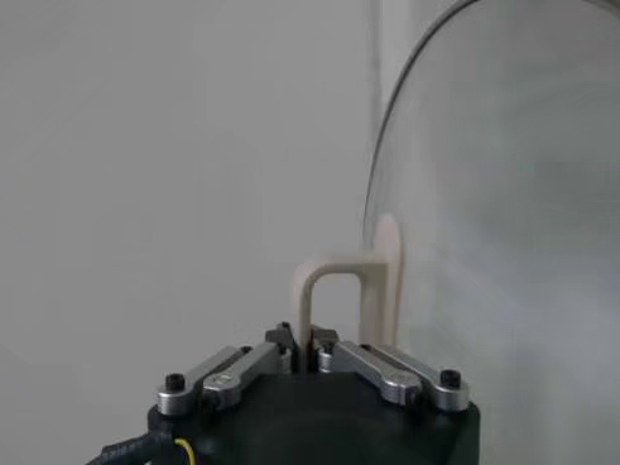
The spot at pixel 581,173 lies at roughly 21.1 centimetres from the camera.
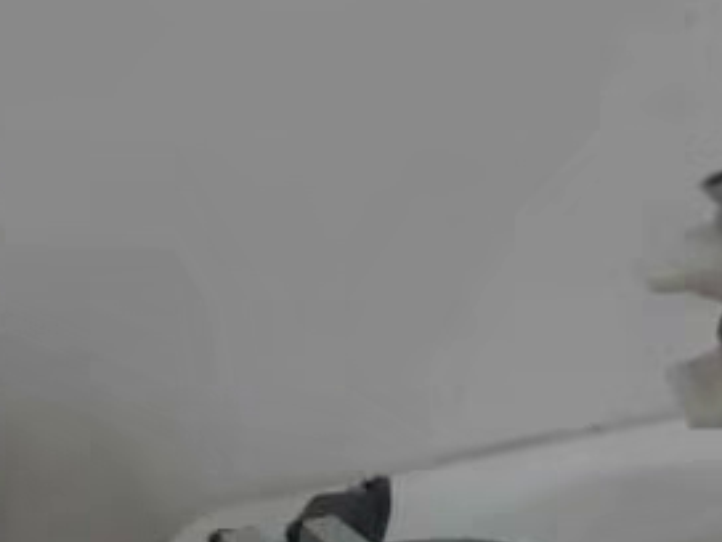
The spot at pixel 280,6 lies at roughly 71.5 centimetres from the camera.
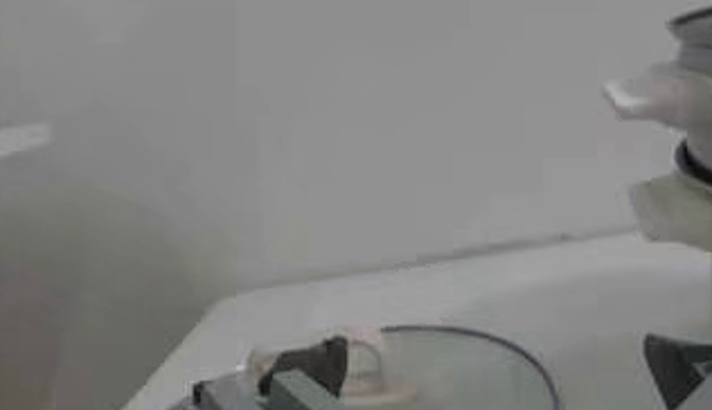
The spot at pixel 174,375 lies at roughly 63.1 centimetres from the camera.
